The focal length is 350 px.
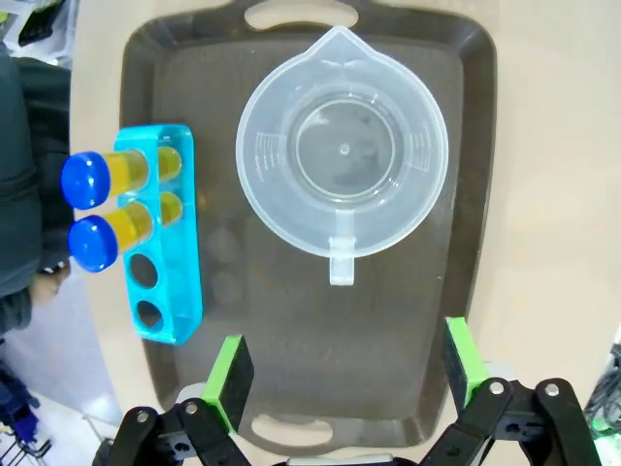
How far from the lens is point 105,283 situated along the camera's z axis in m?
0.325

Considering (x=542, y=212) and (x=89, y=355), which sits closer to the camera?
(x=542, y=212)

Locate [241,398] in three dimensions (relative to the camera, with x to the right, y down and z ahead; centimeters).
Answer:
(-2.7, 6.1, 12.3)

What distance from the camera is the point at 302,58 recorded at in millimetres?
140

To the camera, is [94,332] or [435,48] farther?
[94,332]

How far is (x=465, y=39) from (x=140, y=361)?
442 mm

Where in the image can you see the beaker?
[342,165]

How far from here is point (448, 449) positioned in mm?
68

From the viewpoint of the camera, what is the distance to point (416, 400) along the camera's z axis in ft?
1.043

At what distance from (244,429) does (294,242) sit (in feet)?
0.872

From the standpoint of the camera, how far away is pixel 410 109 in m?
0.154

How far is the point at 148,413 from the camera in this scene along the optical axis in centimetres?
9.4

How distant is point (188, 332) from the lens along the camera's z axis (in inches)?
11.18

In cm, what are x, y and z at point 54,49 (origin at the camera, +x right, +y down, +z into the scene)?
(-103.6, -75.7, 98.8)

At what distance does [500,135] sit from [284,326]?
0.805 ft

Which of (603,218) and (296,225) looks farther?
(603,218)

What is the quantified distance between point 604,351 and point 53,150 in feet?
2.404

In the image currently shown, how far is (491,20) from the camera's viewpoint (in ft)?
0.723
